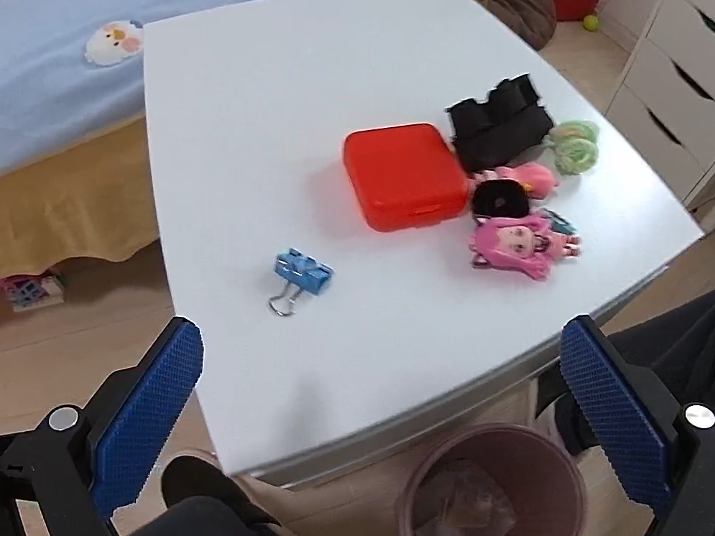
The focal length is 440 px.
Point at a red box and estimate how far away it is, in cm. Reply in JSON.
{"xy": [406, 177], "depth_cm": 24.4}
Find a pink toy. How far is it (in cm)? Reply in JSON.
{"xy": [526, 246], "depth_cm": 22.8}
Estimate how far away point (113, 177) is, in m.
0.47
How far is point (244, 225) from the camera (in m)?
0.23
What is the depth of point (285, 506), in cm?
51.4
